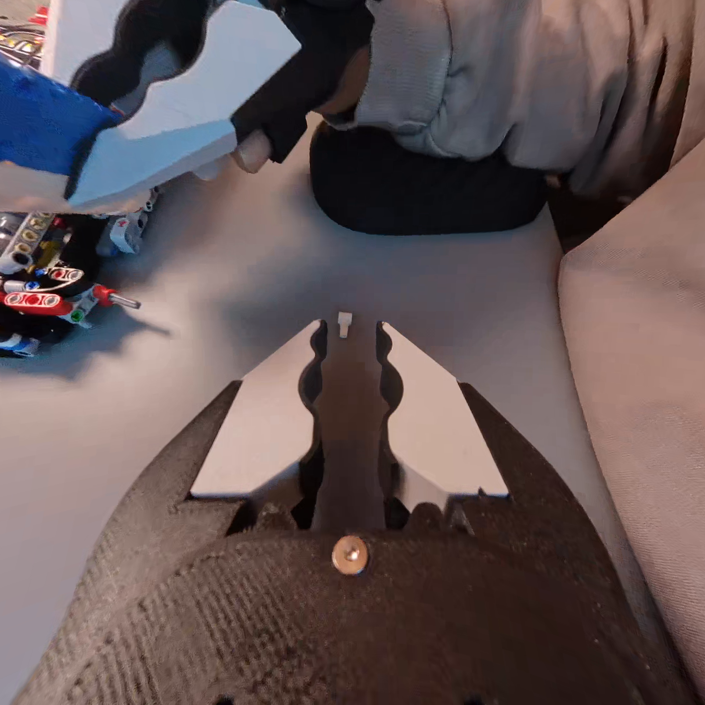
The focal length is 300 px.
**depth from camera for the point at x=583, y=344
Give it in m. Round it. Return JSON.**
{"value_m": 0.17}

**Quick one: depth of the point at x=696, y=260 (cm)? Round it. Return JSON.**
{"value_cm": 13}

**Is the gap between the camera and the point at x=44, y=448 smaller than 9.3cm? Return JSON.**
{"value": false}

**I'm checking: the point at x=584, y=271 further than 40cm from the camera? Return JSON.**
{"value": false}

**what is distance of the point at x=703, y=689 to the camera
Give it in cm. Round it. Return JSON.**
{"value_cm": 12}

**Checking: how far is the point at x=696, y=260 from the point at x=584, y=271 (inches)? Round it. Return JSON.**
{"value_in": 2}

